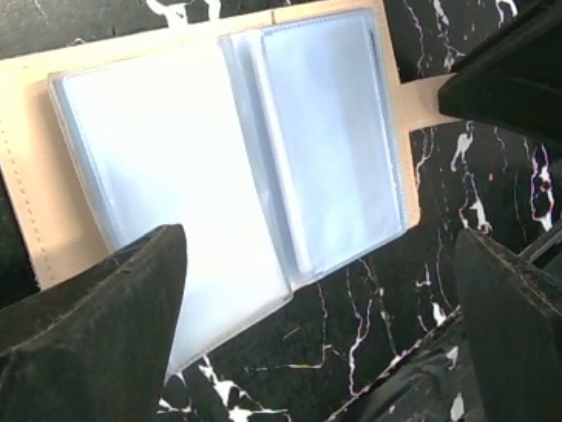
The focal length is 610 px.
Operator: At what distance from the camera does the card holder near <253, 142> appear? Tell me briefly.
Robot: Approximately 21.1 cm.
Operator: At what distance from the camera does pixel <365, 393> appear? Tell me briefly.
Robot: Approximately 27.3 cm.
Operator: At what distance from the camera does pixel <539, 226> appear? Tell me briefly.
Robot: Approximately 34.4 cm.
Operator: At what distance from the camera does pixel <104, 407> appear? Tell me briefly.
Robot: Approximately 9.9 cm.
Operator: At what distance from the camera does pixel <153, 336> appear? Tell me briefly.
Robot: Approximately 12.5 cm.
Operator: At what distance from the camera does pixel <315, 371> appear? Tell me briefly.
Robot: Approximately 25.2 cm.
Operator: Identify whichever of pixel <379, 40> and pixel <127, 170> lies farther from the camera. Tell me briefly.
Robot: Pixel <379, 40> is deeper.
